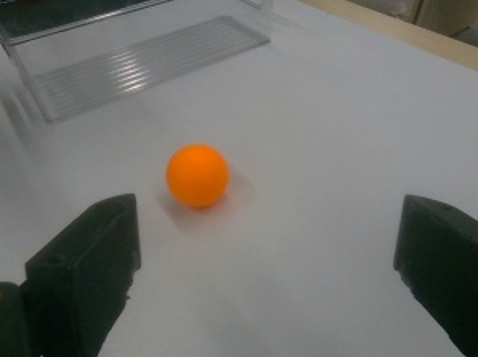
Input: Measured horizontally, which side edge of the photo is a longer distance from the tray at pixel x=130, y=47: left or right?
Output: right
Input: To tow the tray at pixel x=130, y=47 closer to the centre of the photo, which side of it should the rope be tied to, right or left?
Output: right
